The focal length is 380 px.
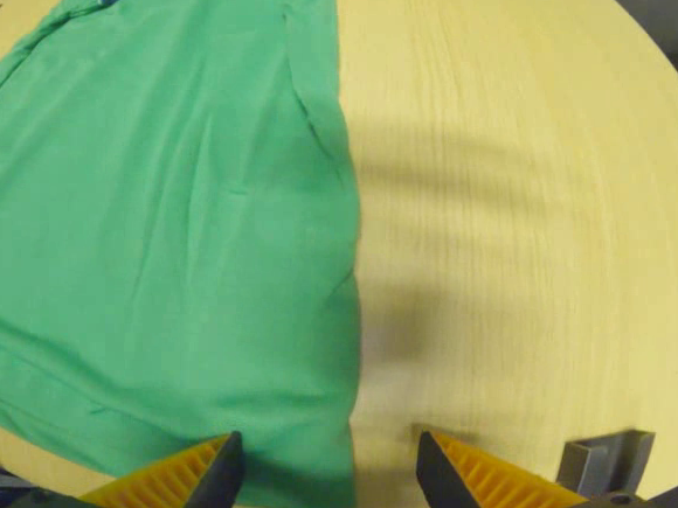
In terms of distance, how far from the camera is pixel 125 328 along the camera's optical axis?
0.134 metres

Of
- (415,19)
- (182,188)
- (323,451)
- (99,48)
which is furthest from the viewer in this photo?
(415,19)

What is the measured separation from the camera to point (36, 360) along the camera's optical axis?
4.88 inches

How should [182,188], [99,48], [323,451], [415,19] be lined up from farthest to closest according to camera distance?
[415,19] → [99,48] → [182,188] → [323,451]

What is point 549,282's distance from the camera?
150 millimetres

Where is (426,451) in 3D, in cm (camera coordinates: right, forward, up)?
(3.4, 12.2, -8.5)

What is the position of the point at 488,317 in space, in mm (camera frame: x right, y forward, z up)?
(62, 145, -29)

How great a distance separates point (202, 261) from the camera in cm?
14.3

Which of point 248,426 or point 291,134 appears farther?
point 291,134

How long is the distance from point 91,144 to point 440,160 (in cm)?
17.4

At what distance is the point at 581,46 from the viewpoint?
21.1 cm

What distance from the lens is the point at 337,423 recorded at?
0.130 meters

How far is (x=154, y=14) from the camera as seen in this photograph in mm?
187

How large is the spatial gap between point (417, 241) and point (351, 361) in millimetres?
62

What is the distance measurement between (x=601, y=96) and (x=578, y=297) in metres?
0.172

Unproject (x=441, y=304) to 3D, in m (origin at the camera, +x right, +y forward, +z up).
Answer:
(0.041, 0.146, -0.023)

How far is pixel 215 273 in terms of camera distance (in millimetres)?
142

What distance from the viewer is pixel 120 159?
153 millimetres

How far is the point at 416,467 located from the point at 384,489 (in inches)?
0.70

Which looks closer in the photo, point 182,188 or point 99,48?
point 182,188

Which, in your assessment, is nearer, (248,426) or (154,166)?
(248,426)

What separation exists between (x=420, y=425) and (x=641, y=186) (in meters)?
0.203

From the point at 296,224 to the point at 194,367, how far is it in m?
0.076
